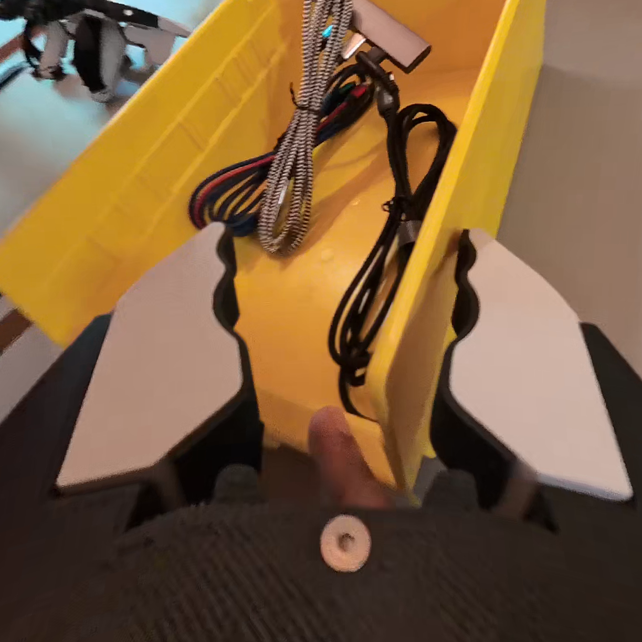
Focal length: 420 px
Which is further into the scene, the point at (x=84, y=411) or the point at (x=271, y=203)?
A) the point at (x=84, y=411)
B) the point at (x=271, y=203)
B
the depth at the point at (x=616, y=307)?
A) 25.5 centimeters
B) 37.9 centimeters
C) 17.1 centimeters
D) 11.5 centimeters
C
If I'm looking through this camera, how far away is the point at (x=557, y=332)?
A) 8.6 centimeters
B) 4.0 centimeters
A
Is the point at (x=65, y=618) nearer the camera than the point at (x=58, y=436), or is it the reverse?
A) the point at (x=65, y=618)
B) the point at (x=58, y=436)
A
